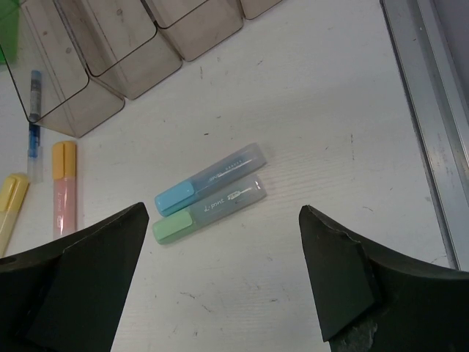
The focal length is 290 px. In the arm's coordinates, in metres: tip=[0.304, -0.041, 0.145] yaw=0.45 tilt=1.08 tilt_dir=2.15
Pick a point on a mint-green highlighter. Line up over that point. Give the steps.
Mint-green highlighter: pixel (245, 192)
Spot straight below the gripper: (260, 222)
Gap right in the image ~ -0.014 m
Gap up in the image ~ 0.028 m
Image right, in the arm's axes = (cos(yaw), sin(yaw)) = (cos(0.45), sin(0.45)) = (0.900, 0.435)
Image up, in the arm's axes = (-sin(yaw), cos(yaw)) = (-0.435, 0.900)
Move = gap right * image right + gap up * image up = -0.014 * (0.900, 0.435) + 0.028 * (-0.435, 0.900) = (-0.025, 0.019) m
Goal = tip + move = (0.304, -0.041) + (-0.025, 0.019) = (0.279, -0.022) m
Length of the move = sqrt((-0.025)**2 + 0.019**2) = 0.031 m
Lined up to begin with (within 0.02 m)? 0.031 >= 0.02, so no
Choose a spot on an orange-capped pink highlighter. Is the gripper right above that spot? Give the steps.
Orange-capped pink highlighter: pixel (64, 150)
Spot straight below the gripper: (260, 222)
Gap right in the image ~ -0.219 m
Gap up in the image ~ 0.077 m
Image right, in the arm's axes = (cos(yaw), sin(yaw)) = (cos(0.45), sin(0.45)) = (0.900, 0.435)
Image up, in the arm's axes = (-sin(yaw), cos(yaw)) = (-0.435, 0.900)
Move = gap right * image right + gap up * image up = -0.219 * (0.900, 0.435) + 0.077 * (-0.435, 0.900) = (-0.231, -0.026) m
Goal = tip + move = (0.304, -0.041) + (-0.231, -0.026) = (0.073, -0.067) m
Length of the move = sqrt((-0.231)**2 + (-0.026)**2) = 0.232 m
Lined up (within 0.02 m)? 0.232 >= 0.02, so no
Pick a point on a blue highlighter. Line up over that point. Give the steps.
Blue highlighter: pixel (248, 159)
Spot straight below the gripper: (260, 222)
Gap right in the image ~ -0.011 m
Gap up in the image ~ 0.060 m
Image right, in the arm's axes = (cos(yaw), sin(yaw)) = (cos(0.45), sin(0.45)) = (0.900, 0.435)
Image up, in the arm's axes = (-sin(yaw), cos(yaw)) = (-0.435, 0.900)
Move = gap right * image right + gap up * image up = -0.011 * (0.900, 0.435) + 0.060 * (-0.435, 0.900) = (-0.036, 0.049) m
Goal = tip + move = (0.304, -0.041) + (-0.036, 0.049) = (0.268, 0.008) m
Length of the move = sqrt((-0.036)**2 + 0.049**2) = 0.061 m
Lined up to begin with (within 0.02 m)? 0.061 >= 0.02, so no
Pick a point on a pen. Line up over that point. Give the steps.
Pen: pixel (15, 185)
Spot straight below the gripper: (260, 222)
Gap right in the image ~ -0.284 m
Gap up in the image ~ 0.040 m
Image right, in the arm's axes = (cos(yaw), sin(yaw)) = (cos(0.45), sin(0.45)) = (0.900, 0.435)
Image up, in the arm's axes = (-sin(yaw), cos(yaw)) = (-0.435, 0.900)
Move = gap right * image right + gap up * image up = -0.284 * (0.900, 0.435) + 0.040 * (-0.435, 0.900) = (-0.273, -0.088) m
Goal = tip + move = (0.304, -0.041) + (-0.273, -0.088) = (0.031, -0.129) m
Length of the move = sqrt((-0.273)**2 + (-0.088)**2) = 0.287 m
Lined up to begin with (within 0.02 m)? 0.287 >= 0.02, so no
